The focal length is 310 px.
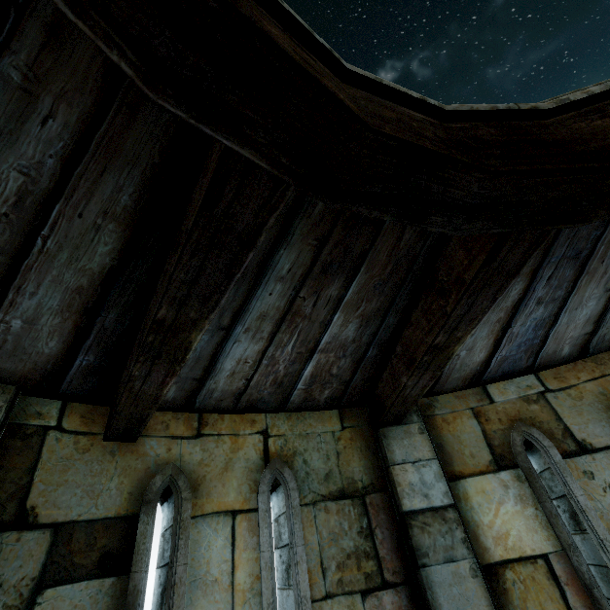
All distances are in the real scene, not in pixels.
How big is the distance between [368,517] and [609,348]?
2.92 meters

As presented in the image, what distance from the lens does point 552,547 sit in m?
2.61

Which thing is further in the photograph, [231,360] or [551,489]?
[551,489]

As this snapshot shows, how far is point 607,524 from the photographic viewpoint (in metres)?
2.60

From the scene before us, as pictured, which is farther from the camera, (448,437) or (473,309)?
(448,437)

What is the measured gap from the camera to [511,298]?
2.19m

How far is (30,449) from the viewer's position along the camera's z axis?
212cm

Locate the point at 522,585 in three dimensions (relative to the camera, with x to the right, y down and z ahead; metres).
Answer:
(1.75, 2.25, 2.50)

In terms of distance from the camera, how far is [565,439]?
3000 mm

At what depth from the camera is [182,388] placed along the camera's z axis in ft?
8.26

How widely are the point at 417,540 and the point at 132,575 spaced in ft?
7.09

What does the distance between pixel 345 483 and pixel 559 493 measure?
6.46 ft

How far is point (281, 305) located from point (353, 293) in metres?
0.44

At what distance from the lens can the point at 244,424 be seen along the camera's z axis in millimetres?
3044

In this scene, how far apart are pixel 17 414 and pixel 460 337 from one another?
9.98 feet

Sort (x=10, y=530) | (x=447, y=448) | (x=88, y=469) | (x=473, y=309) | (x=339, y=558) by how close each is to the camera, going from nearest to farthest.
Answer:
(x=473, y=309) → (x=10, y=530) → (x=88, y=469) → (x=339, y=558) → (x=447, y=448)

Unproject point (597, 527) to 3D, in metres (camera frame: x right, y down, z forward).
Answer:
(2.41, 1.83, 2.57)

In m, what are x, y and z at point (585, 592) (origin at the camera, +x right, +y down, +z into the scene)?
(2.17, 2.23, 2.42)

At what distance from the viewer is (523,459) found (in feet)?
9.73

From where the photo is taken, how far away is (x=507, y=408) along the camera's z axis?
329cm

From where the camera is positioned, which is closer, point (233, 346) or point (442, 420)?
point (233, 346)

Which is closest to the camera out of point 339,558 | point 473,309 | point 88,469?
point 473,309

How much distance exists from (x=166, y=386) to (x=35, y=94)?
1.47m
